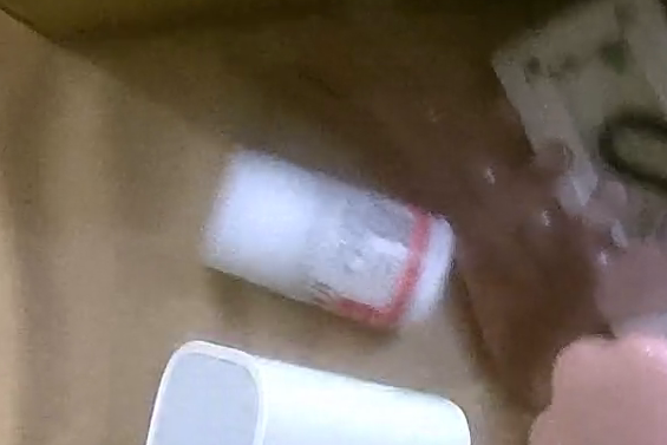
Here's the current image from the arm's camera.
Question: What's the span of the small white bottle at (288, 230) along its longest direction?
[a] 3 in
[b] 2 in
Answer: b

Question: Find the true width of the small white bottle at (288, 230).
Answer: 1 in

